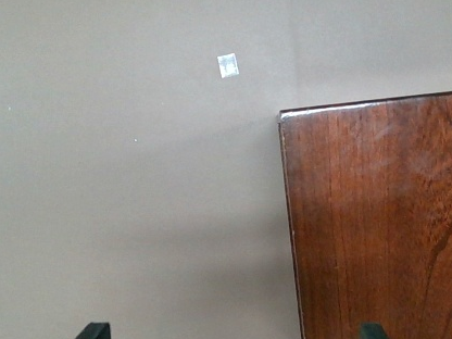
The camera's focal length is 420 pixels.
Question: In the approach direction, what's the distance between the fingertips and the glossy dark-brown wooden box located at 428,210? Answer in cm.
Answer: Roughly 22.5 cm.

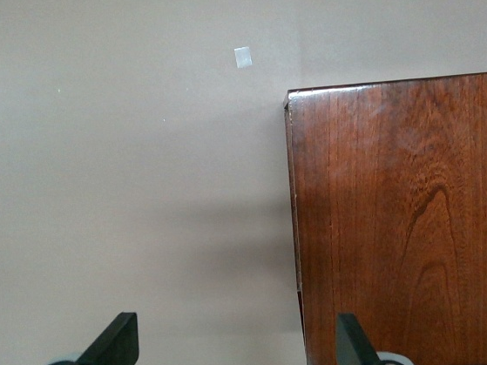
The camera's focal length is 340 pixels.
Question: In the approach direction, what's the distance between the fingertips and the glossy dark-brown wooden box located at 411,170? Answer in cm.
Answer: Roughly 20.4 cm.

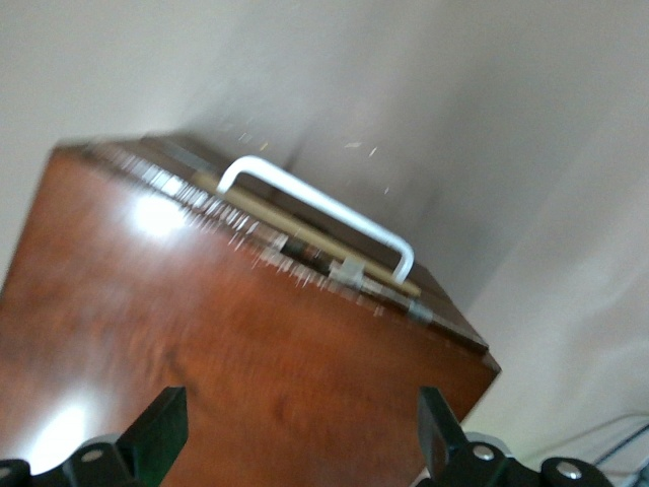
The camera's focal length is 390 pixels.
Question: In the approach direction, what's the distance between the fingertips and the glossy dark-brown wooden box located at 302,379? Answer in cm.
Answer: Roughly 12.2 cm.

